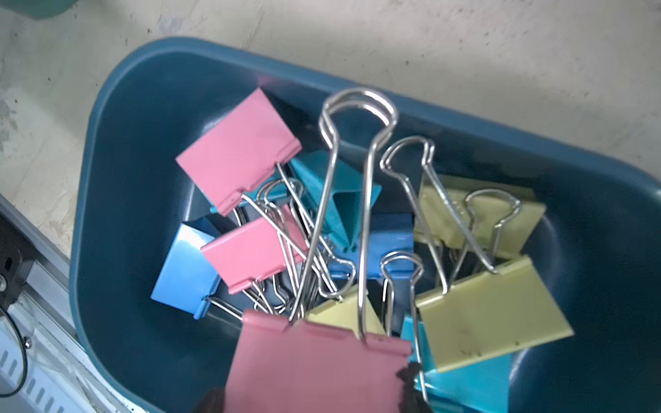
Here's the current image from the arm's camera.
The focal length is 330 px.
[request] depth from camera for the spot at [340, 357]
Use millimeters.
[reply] 87 millimeters
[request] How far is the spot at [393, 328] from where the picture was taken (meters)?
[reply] 0.174 meters
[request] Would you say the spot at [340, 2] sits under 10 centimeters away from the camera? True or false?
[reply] False
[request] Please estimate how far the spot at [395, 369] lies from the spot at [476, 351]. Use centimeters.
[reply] 6.7 centimeters
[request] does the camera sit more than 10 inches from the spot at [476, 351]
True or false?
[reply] False
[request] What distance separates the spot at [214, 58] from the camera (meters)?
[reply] 0.131 meters
